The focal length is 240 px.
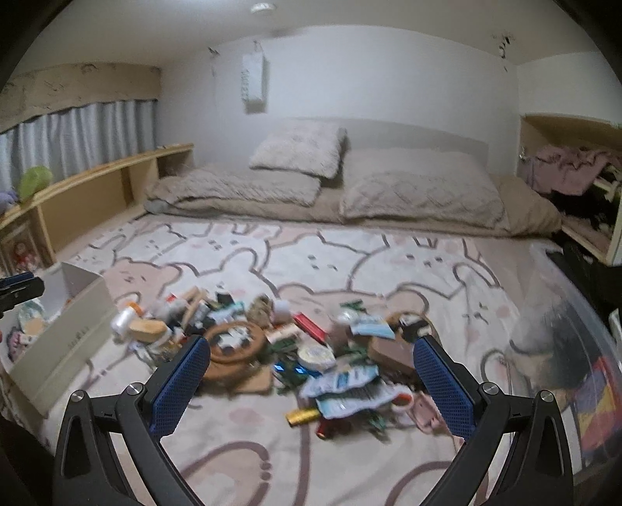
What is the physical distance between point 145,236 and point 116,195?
0.55m

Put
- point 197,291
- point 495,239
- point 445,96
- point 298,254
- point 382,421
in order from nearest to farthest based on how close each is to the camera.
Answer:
point 382,421, point 197,291, point 298,254, point 495,239, point 445,96

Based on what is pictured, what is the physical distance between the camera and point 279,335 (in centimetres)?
36.7

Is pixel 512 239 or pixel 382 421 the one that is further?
pixel 512 239

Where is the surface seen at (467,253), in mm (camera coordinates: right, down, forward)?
(463, -42, 616)

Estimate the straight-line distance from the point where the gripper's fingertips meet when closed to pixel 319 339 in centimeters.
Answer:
26.6

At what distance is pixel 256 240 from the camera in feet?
2.34

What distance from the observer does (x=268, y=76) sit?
95.8cm

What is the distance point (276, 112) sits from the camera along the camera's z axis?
1071 millimetres

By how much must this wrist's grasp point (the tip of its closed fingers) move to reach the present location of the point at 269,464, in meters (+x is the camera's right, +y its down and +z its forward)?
(-0.051, 0.187, 0.070)

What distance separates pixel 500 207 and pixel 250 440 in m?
1.05

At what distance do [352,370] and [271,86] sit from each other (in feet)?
4.34

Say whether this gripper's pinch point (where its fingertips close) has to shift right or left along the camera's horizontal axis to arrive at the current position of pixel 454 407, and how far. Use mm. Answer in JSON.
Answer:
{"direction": "right", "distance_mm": 51}

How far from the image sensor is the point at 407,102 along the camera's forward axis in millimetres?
930

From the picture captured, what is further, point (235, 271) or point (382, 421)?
point (235, 271)

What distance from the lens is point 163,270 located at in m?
0.58

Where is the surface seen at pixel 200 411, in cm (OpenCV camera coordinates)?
(-15.2, 19.4, 25.4)

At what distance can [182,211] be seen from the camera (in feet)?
2.99

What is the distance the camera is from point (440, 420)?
0.702ft

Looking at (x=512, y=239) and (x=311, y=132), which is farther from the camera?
(x=311, y=132)

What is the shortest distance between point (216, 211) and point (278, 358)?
29.35 inches

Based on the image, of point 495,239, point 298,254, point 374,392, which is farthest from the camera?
point 495,239

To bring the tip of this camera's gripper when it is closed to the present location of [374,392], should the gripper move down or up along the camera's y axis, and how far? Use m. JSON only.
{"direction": "down", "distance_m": 0.116}

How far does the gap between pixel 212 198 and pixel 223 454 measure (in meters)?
0.90

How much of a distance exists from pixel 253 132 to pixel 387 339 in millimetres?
1259

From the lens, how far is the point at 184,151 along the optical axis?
1.22 meters

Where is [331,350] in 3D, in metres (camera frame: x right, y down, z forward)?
(0.028, 0.127, 0.352)
